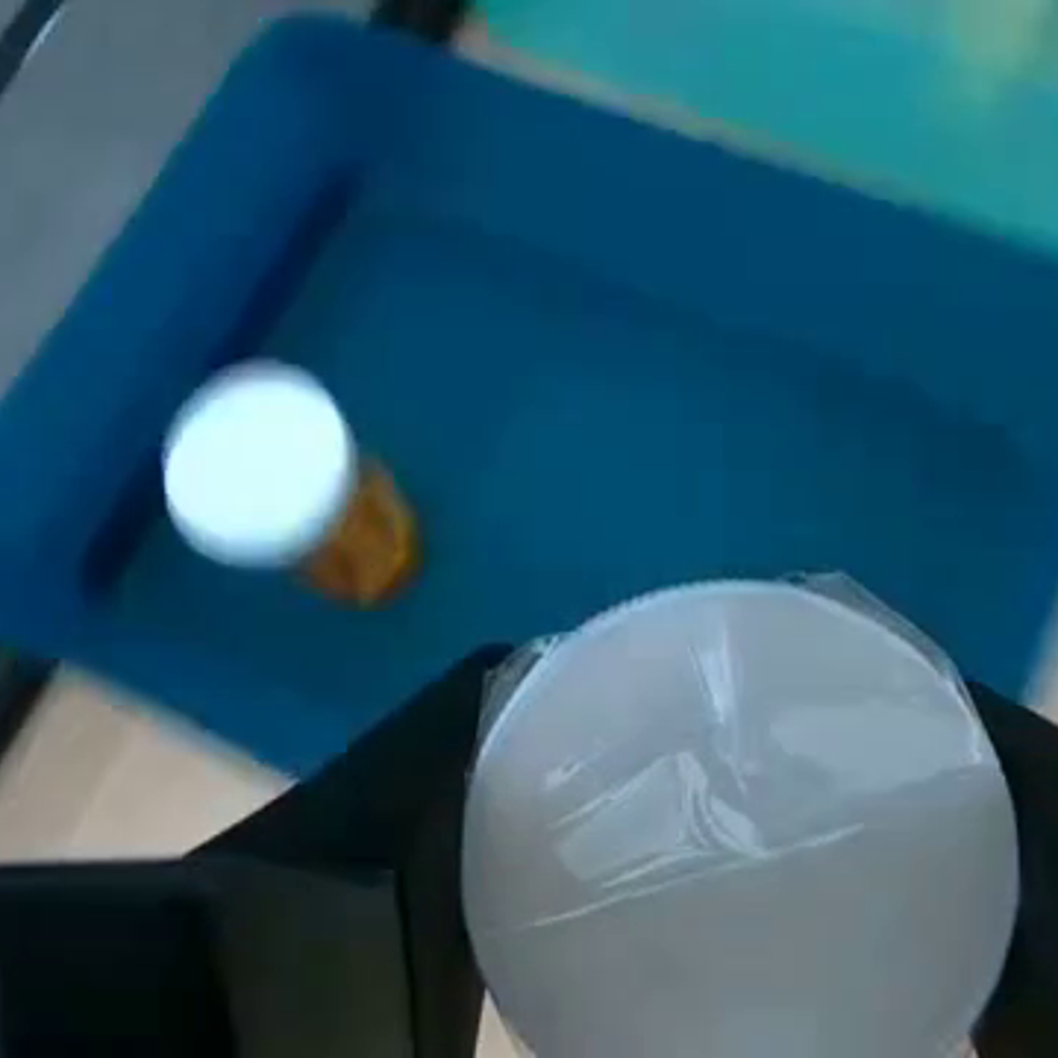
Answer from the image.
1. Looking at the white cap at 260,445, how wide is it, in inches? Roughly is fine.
approximately 2 in
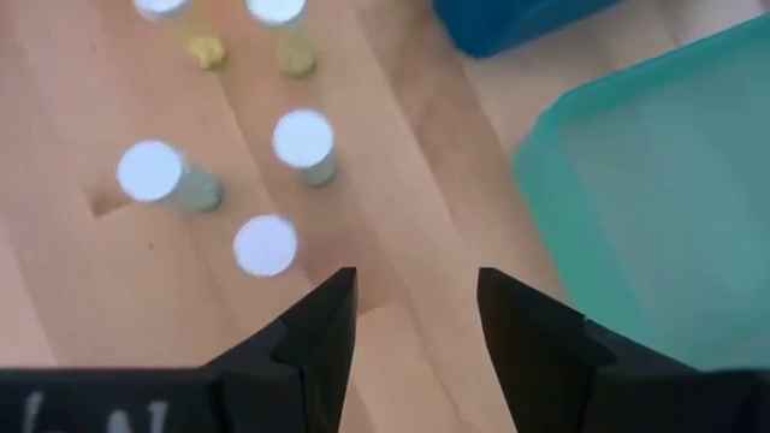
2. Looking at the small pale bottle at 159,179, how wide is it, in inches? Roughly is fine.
approximately 1 in
